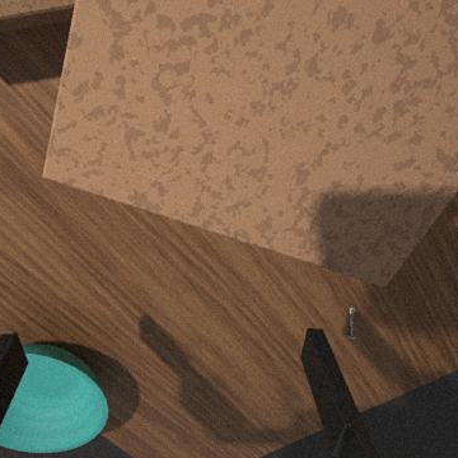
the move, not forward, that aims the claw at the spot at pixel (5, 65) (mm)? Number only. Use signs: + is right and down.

(-67, -88)

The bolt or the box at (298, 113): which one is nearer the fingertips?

box

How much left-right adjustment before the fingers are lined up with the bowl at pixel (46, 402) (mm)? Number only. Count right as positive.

-88

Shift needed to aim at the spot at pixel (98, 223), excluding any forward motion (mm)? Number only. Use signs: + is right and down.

(-37, -13)

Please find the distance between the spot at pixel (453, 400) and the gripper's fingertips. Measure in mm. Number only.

254

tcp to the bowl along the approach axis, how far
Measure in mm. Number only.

53

